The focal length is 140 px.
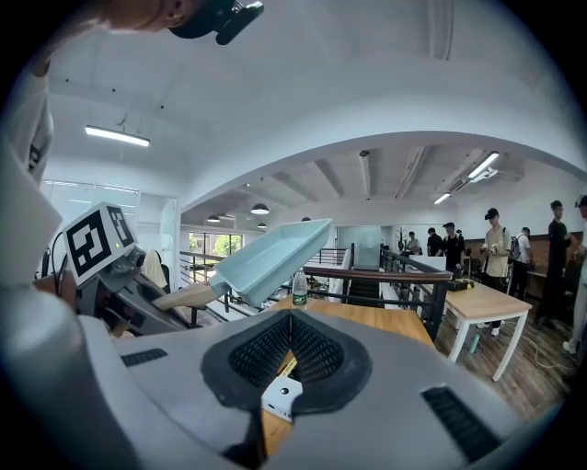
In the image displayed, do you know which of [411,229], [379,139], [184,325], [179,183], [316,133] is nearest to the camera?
[184,325]

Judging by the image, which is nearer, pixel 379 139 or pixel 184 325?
pixel 184 325

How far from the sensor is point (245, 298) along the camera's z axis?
0.494 feet

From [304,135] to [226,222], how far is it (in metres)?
5.580

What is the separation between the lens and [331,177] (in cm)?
447.3

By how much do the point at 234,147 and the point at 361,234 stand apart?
18.465ft

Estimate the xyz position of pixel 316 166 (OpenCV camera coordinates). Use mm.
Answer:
(683, -1987, 3779)

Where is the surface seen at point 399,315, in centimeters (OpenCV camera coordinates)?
(67.5, 50.7, 66.9)

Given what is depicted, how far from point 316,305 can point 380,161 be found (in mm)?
4203

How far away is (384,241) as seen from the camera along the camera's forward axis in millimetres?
5236

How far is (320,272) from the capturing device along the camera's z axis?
1169 millimetres

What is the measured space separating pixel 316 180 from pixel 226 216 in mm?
3949

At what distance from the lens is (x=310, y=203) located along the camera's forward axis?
652.6 centimetres

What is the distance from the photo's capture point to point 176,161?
262.9 cm

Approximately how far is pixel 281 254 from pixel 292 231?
0.240 ft

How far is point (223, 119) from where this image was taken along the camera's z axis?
217.0 centimetres

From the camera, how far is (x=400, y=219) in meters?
4.963

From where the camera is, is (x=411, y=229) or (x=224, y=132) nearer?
(x=224, y=132)

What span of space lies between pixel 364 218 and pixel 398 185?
1.913m

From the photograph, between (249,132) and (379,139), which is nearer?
(379,139)

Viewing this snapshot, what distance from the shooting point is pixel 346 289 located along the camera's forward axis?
459.5 cm

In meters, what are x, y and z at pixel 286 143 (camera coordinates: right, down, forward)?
(-0.076, -1.023, 1.395)

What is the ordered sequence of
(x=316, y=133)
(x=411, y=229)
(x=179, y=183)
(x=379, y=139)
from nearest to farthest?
1. (x=379, y=139)
2. (x=316, y=133)
3. (x=179, y=183)
4. (x=411, y=229)
